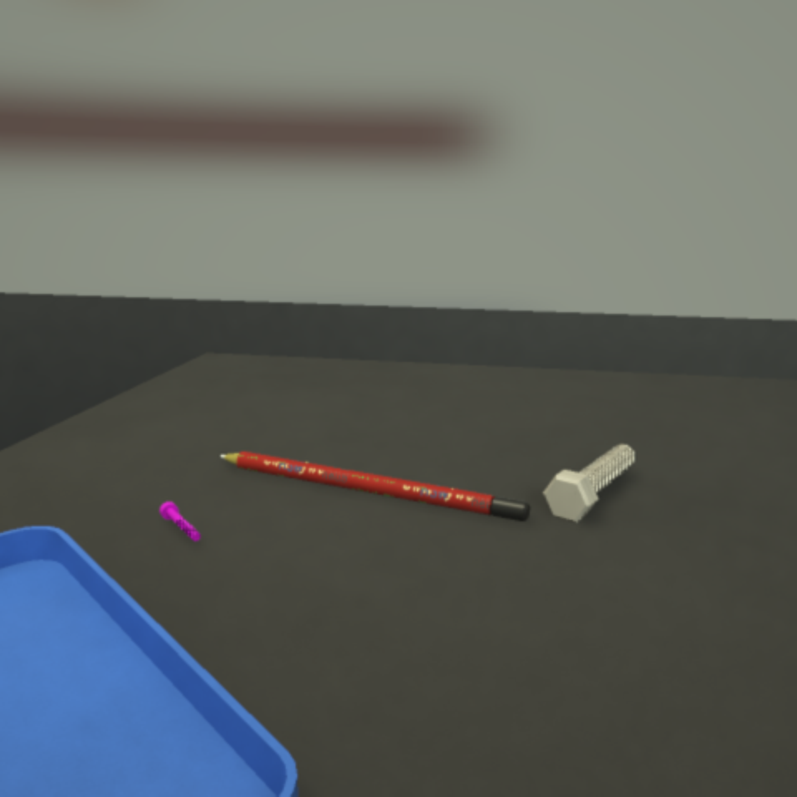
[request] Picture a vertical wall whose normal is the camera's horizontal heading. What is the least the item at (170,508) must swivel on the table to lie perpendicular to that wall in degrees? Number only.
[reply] 36
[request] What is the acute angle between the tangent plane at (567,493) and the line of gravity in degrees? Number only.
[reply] 0
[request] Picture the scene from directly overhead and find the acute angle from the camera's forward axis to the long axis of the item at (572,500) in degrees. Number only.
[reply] 37
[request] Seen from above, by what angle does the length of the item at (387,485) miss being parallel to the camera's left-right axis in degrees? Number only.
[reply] 26
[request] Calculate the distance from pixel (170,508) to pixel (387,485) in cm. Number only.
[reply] 7.7
